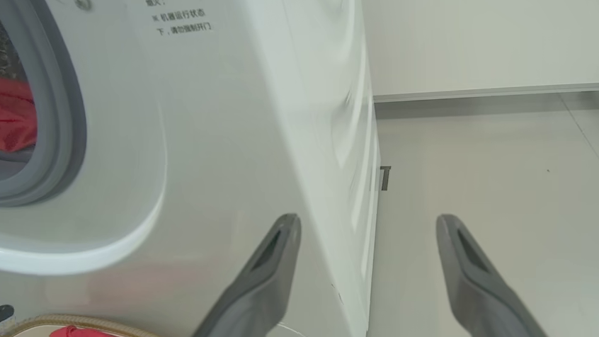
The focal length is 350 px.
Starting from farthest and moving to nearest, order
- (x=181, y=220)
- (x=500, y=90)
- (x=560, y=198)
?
(x=500, y=90) > (x=560, y=198) > (x=181, y=220)

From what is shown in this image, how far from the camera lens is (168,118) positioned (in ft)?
0.727

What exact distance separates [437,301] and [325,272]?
25.3 centimetres

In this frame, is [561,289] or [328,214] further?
[561,289]

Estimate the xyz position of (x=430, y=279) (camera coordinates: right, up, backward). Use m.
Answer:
(0.193, -0.164, -0.479)

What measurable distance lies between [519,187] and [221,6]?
1.987 ft

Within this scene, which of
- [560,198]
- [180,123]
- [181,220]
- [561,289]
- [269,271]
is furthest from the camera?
[560,198]

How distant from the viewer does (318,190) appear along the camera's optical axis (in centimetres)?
26.7

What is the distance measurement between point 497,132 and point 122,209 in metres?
0.739

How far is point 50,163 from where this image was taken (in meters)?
0.287

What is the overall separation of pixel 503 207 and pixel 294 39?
0.498 meters

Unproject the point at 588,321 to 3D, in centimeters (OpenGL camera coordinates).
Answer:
(36.4, -19.0, -36.2)

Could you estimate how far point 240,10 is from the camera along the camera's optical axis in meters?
0.179

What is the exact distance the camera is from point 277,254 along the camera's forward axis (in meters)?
0.088

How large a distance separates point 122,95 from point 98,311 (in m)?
0.277

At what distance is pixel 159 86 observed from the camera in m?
0.210

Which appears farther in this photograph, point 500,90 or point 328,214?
point 500,90

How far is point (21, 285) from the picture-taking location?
385 mm

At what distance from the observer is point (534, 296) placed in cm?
40.9

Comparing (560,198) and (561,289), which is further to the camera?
(560,198)

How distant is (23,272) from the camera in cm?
36.4

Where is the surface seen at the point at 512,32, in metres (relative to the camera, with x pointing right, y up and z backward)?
(0.418, 0.272, -0.666)

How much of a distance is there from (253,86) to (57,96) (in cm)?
13.5
